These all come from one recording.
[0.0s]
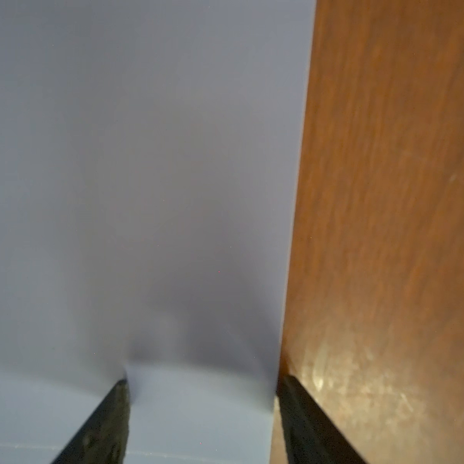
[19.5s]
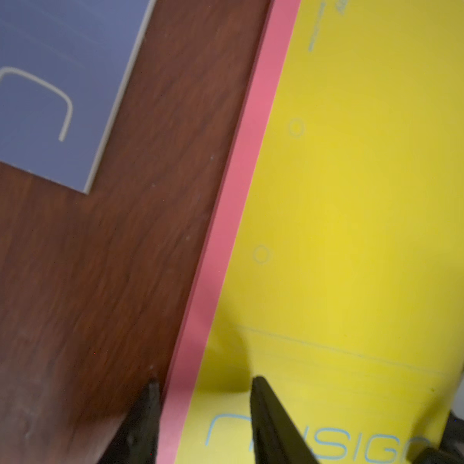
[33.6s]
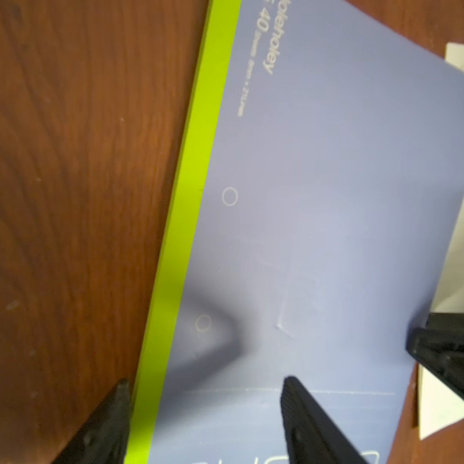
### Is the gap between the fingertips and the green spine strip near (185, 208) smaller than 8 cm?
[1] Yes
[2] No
1

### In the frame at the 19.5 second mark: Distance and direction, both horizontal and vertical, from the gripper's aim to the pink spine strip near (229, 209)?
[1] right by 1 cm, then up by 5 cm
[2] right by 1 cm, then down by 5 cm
1

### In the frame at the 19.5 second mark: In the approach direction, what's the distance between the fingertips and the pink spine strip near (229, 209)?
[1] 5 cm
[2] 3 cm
2

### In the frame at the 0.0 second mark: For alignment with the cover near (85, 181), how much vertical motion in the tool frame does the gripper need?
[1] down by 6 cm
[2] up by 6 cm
2

